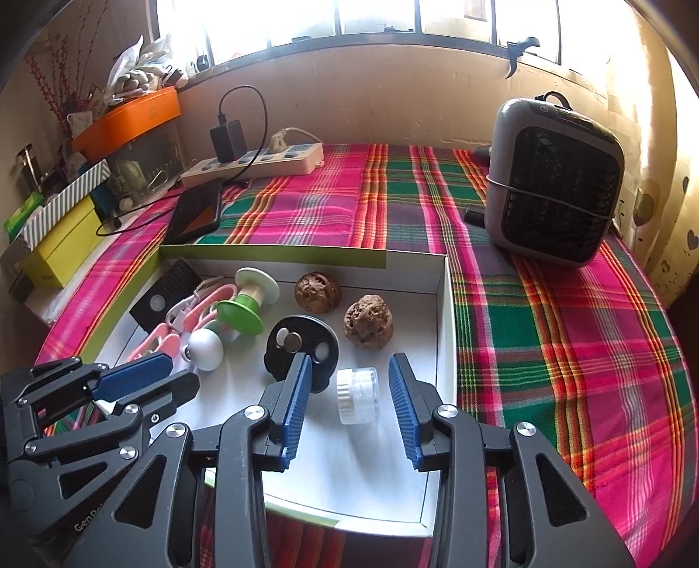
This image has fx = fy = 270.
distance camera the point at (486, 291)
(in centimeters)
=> ~17.9 cm
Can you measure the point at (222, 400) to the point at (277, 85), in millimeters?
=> ~529 mm
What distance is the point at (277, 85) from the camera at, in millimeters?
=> ~389 mm
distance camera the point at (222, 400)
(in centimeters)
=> ~13.8 cm
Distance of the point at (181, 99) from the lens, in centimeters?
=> ~39.7 cm
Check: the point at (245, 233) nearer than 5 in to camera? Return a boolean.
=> False
